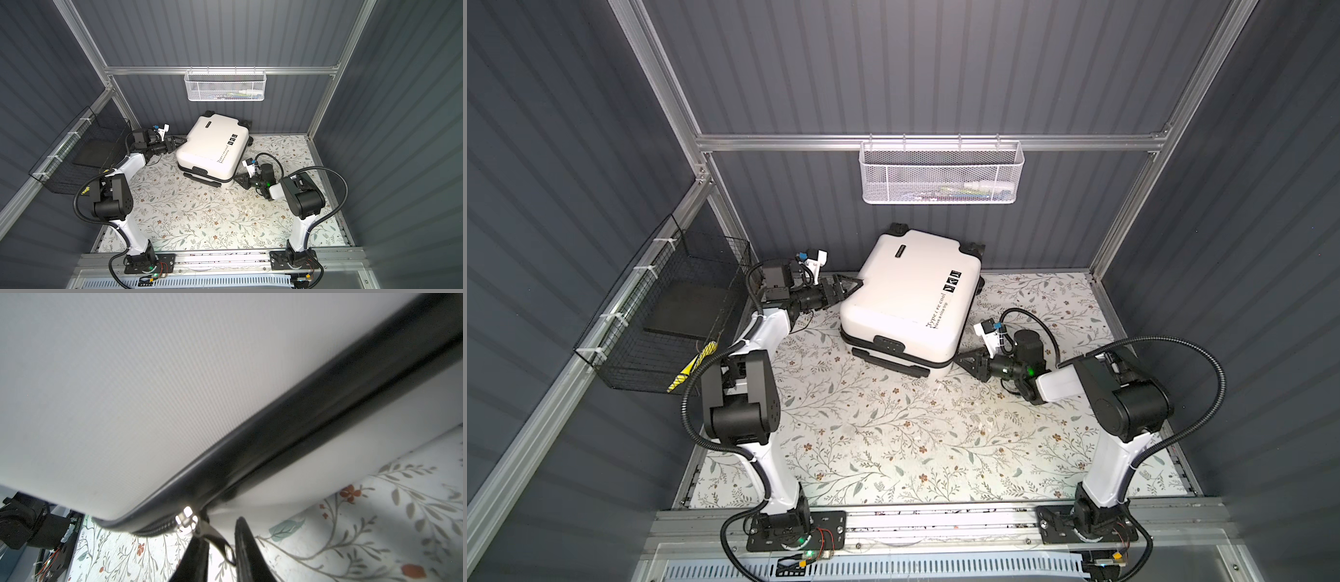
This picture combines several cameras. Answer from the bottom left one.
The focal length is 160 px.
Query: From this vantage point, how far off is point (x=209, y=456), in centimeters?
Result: around 6.5 centimeters
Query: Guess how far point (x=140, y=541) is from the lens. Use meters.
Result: around 0.241 meters
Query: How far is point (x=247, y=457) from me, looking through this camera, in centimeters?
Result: around 6.8 centimeters
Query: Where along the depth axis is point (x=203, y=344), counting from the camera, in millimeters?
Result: around 44 millimeters
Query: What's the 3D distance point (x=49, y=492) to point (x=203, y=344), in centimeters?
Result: around 7.5 centimeters
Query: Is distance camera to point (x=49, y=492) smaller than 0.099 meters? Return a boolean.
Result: true
